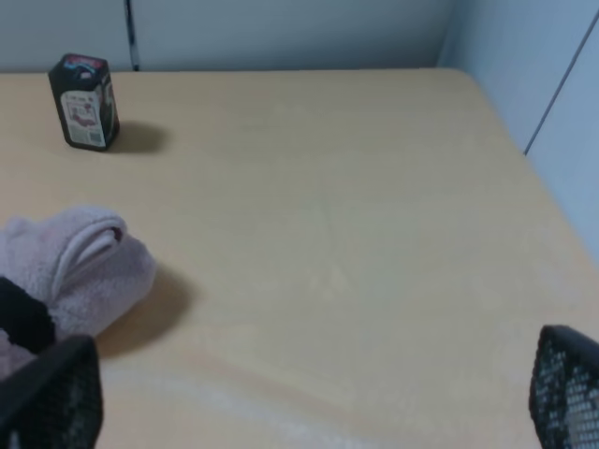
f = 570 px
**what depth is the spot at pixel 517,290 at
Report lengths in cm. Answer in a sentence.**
The spot at pixel 517,290 is at a depth of 48.6 cm.

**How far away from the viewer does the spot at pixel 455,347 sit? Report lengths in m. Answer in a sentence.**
The camera is separated from the spot at pixel 455,347 by 0.440 m.

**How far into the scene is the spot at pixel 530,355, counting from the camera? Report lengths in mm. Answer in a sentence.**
The range from the camera to the spot at pixel 530,355 is 442 mm.

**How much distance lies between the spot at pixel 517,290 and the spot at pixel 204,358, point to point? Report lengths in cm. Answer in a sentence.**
A string stretched from the spot at pixel 517,290 to the spot at pixel 204,358 would measure 26.6 cm.

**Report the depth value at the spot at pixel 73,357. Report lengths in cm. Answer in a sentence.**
The camera is separated from the spot at pixel 73,357 by 9.7 cm.

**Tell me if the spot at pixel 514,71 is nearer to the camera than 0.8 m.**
yes

